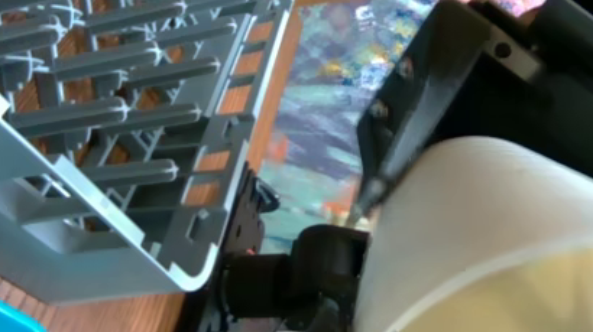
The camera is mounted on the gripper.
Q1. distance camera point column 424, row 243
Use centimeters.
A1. Roughly 8.1 centimeters.

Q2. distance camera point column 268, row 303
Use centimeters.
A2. Roughly 42.2 centimeters.

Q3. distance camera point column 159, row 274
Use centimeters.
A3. Roughly 28.1 centimeters.

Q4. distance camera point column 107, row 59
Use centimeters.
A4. Roughly 31.5 centimeters.

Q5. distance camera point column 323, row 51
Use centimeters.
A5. Roughly 96.0 centimeters.

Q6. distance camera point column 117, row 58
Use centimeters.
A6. Roughly 31.2 centimeters.

